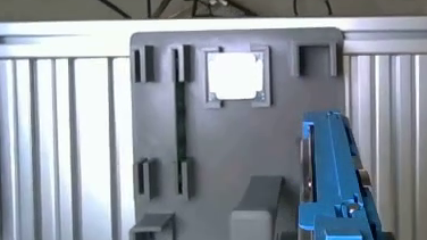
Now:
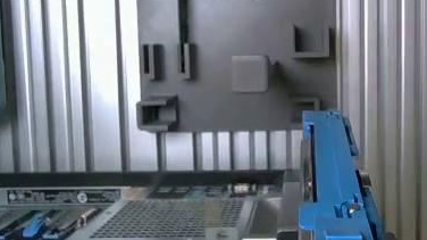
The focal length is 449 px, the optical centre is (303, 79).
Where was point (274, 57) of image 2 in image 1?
[278, 173]
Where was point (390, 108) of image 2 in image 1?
[404, 226]
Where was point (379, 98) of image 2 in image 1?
[393, 214]
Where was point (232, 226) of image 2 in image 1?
out of view
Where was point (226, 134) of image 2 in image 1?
out of view
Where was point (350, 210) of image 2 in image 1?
on the gripper
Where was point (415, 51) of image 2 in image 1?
out of view
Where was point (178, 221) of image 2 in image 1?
out of view
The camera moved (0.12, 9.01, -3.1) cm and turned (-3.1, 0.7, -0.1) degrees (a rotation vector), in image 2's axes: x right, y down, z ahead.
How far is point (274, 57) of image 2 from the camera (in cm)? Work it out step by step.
Match in image 1: (278, 173)
Lens distortion: small
Without the rotation = (278, 173) rotated by (3.1, -0.7, 0.1) degrees = (273, 148)
Shift in y = 148 - 57 = 91 px
Pixels from centre = 148 - 79 = 69 px
Depth = (focal length * move down - pixels from centre * move ahead) / shift = (449 * 9.01 - 69 * (-3.1)) / 91 = (4045.49 - (-213.9)) / 91 = 4259.39 / 91 = 46.8 cm
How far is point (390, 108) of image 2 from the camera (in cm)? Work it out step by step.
Match in image 1: (404, 226)
Lens distortion: small
Without the rotation = (404, 226) rotated by (3.1, -0.7, 0.1) degrees = (396, 199)
Shift in y = 199 - 108 = 91 px
Pixels from centre = 199 - 79 = 120 px
Depth = (focal length * move down - pixels from centre * move ahead) / shift = (449 * 9.01 - 120 * (-3.1)) / 91 = (4045.49 - (-372)) / 91 = 4417.49 / 91 = 48.5 cm
